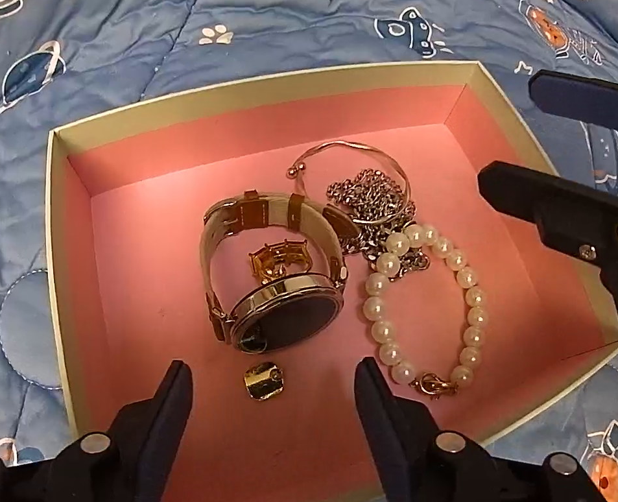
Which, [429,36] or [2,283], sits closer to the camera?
[2,283]

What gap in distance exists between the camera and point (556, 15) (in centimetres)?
30.2

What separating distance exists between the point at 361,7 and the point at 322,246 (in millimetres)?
197

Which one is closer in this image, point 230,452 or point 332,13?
point 230,452

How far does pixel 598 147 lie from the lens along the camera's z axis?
223mm

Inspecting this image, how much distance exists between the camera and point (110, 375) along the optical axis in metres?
0.131

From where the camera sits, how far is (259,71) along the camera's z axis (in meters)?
0.209

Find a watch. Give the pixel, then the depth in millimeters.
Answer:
(286, 311), 127 millimeters

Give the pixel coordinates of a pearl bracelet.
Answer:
(471, 308)

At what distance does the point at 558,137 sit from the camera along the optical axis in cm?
22.5

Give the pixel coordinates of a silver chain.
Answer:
(368,204)

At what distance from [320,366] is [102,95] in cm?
18.4

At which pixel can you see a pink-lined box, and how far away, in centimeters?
(63,230), 11.9 centimeters

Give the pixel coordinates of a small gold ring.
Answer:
[265, 381]

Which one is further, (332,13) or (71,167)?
(332,13)

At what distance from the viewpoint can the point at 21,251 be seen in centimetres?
15.1

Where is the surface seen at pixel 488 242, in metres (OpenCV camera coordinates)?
(0.091, -0.005, 0.186)

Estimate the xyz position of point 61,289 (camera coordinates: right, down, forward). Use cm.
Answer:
(-7.6, 1.2, 10.5)

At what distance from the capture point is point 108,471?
6.4cm

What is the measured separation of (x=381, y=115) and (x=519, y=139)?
0.229 ft

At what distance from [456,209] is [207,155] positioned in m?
0.124

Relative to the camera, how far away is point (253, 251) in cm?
16.6
